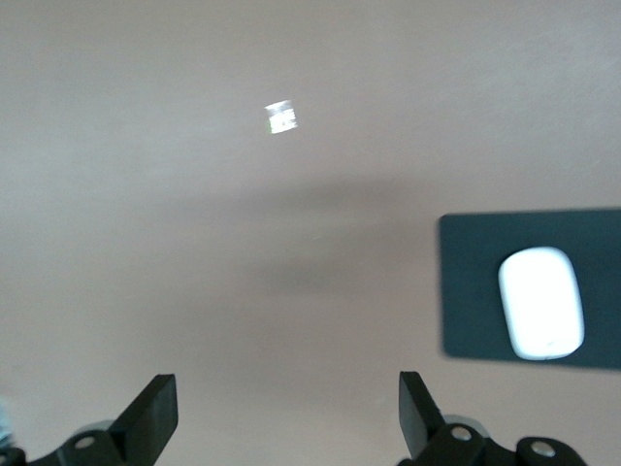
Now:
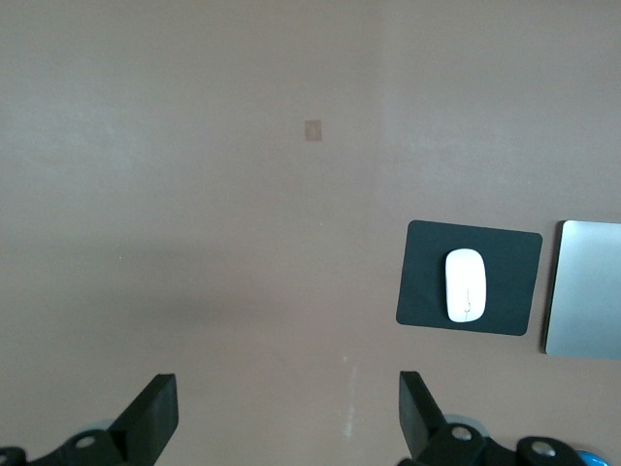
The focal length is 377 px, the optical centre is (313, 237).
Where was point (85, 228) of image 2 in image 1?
[96, 271]
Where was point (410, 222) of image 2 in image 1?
[441, 218]
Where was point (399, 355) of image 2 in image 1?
[456, 400]
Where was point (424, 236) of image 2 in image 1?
[465, 236]
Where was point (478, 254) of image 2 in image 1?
[561, 254]
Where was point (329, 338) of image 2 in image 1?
[357, 376]
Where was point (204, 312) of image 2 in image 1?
[216, 348]
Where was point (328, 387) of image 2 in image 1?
[367, 433]
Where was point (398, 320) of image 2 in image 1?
[447, 354]
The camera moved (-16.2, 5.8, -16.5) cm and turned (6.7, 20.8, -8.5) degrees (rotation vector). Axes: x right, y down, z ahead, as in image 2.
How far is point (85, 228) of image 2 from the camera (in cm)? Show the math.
Match in image 1: (96, 271)
Lens distortion: small
Corrected for the turn = (96, 271) rotated by (-6.7, -20.8, 8.5) degrees = (-162, 279)
Disparity in x = -162 - 85 = -247 px
Pixels from centre = -162 - 313 = -475 px
Depth = (focal length * move right - pixels from centre * move ahead) / disparity = (377 * (-16.2) - (-475) * (-16.5)) / (-247) = (-6107.4 - 7837.5) / (-247) = -13944.9 / (-247) = 56.5 cm
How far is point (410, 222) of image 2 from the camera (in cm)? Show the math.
Match in image 1: (441, 218)
Lens distortion: small
Corrected for the turn = (441, 218) rotated by (-6.7, -20.8, 8.5) degrees = (298, 271)
Disparity in x = 298 - 410 = -112 px
Pixels from centre = 298 - 313 = -15 px
Depth = (focal length * move right - pixels from centre * move ahead) / disparity = (377 * (-16.2) - (-15) * (-16.5)) / (-112) = (-6107.4 - 247.5) / (-112) = -6354.9 / (-112) = 56.7 cm
